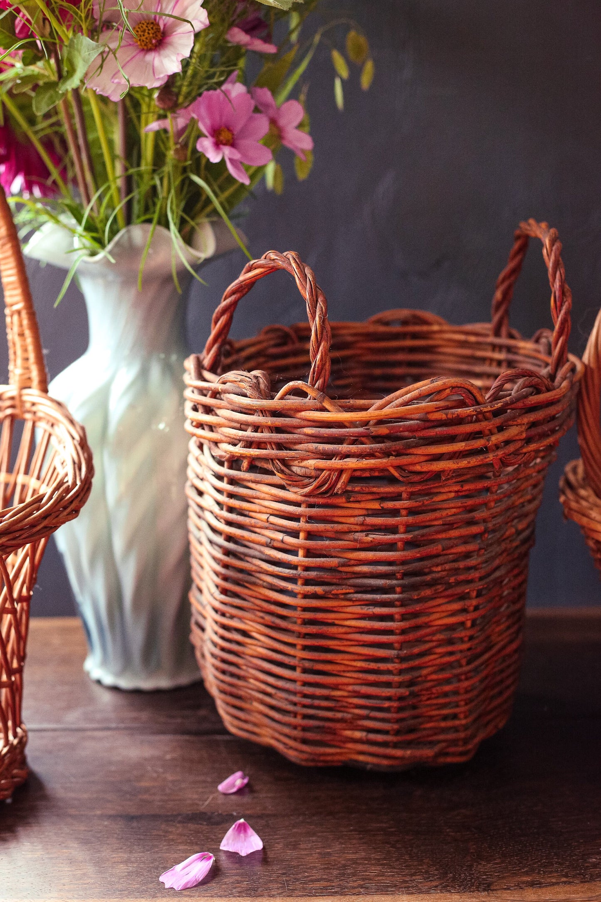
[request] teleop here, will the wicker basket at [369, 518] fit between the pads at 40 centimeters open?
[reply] yes
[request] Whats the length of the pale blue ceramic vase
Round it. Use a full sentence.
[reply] The longest side of the pale blue ceramic vase is approximately 30 centimeters.
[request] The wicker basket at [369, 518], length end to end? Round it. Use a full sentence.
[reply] Judging from the image, the wicker basket at [369, 518] is about 32 centimeters long.
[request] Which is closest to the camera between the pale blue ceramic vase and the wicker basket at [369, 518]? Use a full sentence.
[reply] Out of the pale blue ceramic vase and the wicker basket at [369, 518], closest to the camera is the wicker basket.
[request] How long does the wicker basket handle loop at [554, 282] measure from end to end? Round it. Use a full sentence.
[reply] A ruler laid along the wicker basket handle loop at [554, 282] would read about 9 centimeters.
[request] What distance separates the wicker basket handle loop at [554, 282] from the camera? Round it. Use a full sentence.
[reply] The wicker basket handle loop at [554, 282] is at a depth of 70 centimeters.
